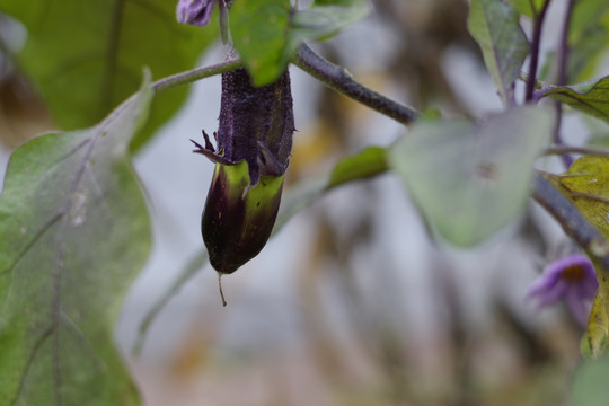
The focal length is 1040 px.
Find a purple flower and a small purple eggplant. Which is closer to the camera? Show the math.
Purple flower: at (567, 285), depth ≈ 57.1 cm
Small purple eggplant: at (247, 167), depth ≈ 42.9 cm
Compare the depths: 42.9 < 57.1
Answer: small purple eggplant
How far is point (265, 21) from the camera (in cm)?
39.1
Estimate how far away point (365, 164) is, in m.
0.589
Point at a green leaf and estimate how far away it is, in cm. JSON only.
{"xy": [471, 170], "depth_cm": 34.0}
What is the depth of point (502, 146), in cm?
34.7
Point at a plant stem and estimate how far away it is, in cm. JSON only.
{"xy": [351, 86], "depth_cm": 43.5}
